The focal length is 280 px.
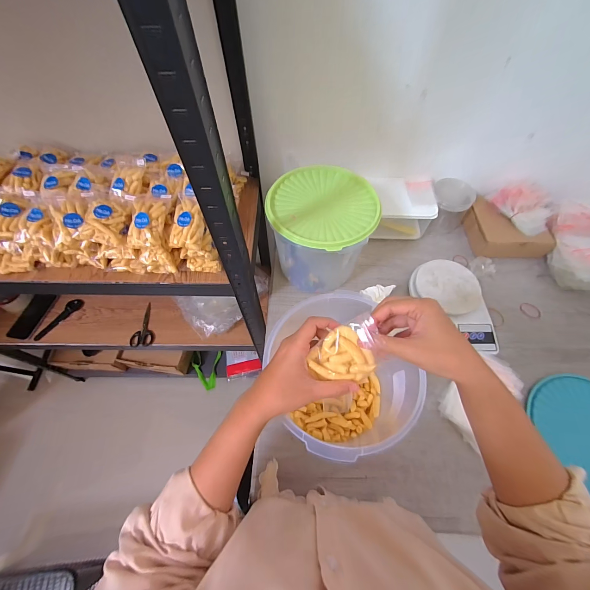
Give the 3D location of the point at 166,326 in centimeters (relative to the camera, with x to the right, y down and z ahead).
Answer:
(-42.0, 10.4, 92.0)

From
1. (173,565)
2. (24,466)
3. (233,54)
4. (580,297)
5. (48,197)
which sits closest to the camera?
(173,565)

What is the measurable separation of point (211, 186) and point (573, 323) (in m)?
0.772

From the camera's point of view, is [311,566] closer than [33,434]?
Yes

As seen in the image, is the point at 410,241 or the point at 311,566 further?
the point at 410,241

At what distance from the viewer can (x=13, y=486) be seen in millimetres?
1140

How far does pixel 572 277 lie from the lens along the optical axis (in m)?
0.615

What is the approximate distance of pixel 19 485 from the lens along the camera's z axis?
3.763ft

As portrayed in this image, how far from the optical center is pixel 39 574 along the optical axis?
41.39 inches

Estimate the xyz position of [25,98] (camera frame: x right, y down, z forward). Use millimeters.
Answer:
(-707, -514, 735)

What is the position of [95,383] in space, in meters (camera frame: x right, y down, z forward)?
(-0.958, 0.426, 1.347)

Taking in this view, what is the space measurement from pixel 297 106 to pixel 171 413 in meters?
1.483

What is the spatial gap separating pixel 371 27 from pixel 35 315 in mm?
1230

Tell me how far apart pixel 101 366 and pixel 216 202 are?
1.166m

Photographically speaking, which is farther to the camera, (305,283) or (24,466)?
(24,466)

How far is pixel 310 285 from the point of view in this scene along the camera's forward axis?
642 mm

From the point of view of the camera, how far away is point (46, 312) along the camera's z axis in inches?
37.11

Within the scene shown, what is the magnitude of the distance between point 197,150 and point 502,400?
1.277 feet

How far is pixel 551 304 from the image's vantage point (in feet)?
2.038

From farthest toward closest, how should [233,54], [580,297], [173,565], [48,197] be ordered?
[580,297] > [48,197] > [233,54] > [173,565]

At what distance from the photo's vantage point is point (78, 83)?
31.30 inches

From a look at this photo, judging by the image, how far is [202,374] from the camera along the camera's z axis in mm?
1196

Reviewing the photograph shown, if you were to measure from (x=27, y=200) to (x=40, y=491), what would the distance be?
131.3 centimetres
